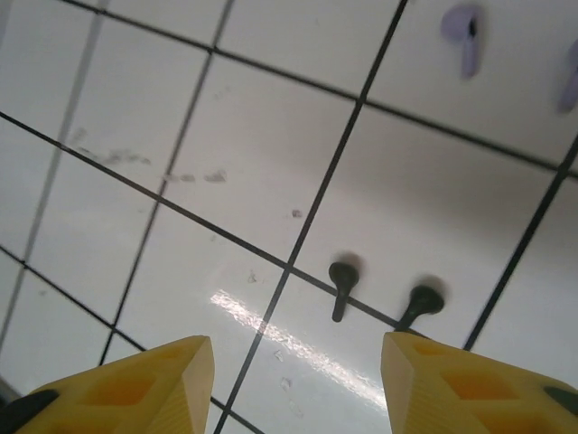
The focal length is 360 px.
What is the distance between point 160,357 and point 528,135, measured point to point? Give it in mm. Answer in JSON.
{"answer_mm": 178}
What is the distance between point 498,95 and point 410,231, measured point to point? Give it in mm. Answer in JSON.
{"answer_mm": 76}
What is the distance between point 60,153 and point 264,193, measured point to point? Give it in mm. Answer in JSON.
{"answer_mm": 169}
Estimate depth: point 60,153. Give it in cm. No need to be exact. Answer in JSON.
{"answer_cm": 26}
